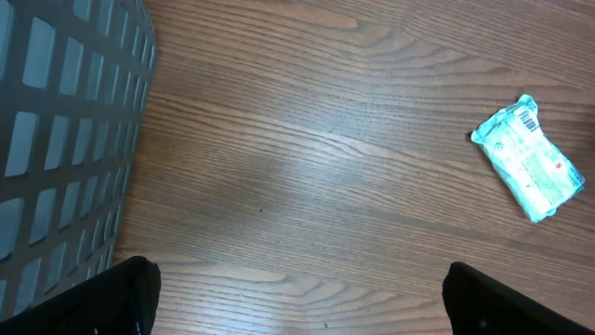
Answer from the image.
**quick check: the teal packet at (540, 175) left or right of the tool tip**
right

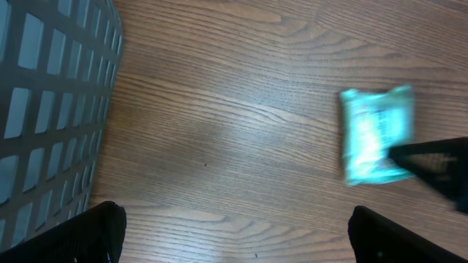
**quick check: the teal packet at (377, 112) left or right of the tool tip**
right

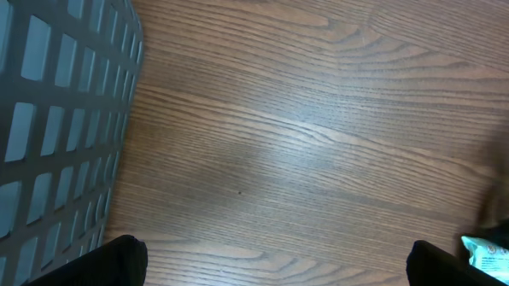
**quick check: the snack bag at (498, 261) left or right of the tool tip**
right

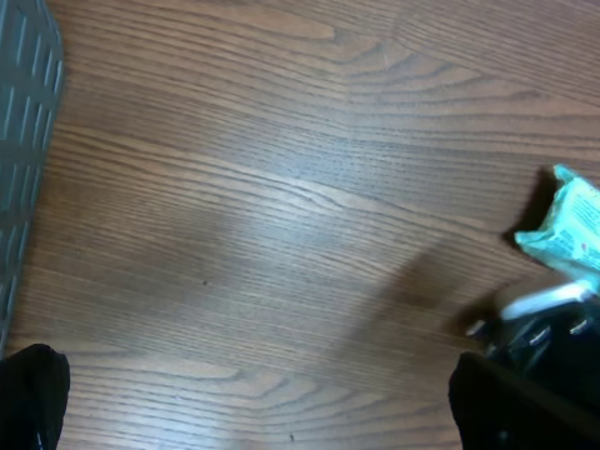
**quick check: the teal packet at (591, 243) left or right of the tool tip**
right

